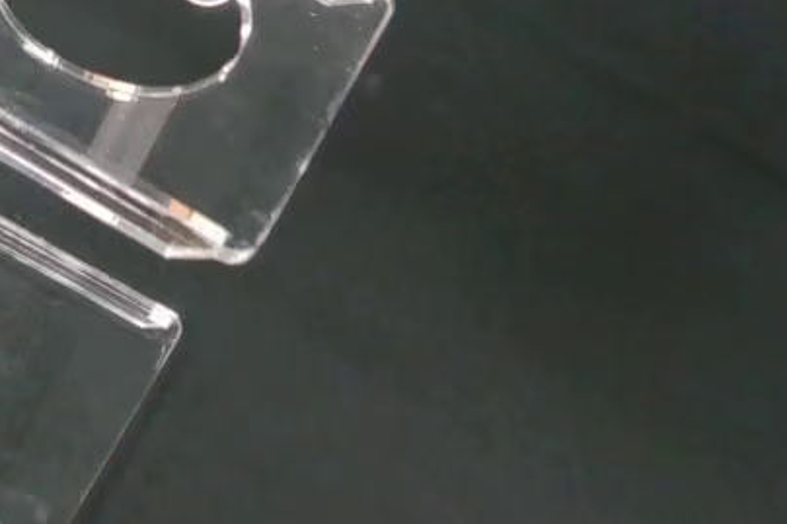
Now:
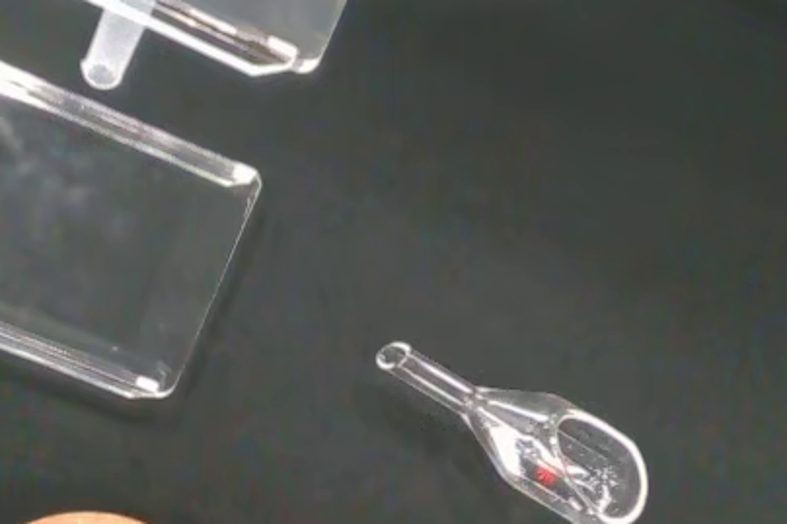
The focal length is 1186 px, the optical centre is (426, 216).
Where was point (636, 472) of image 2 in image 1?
out of view
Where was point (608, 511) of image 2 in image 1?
out of view
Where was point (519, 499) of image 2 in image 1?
out of view
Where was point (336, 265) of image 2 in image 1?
[256, 436]
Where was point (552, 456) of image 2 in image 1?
out of view
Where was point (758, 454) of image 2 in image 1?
out of view
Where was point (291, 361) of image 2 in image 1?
out of view
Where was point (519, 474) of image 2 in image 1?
out of view
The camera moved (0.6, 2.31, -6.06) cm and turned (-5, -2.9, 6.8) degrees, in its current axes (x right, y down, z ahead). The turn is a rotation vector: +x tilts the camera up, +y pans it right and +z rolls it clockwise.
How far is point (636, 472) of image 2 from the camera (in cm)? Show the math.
Same point in image 1: out of view, so can't triangulate
Estimated depth ≈ 43.5 cm
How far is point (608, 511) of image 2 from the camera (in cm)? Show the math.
Same point in image 1: out of view, so can't triangulate
Estimated depth ≈ 42.8 cm
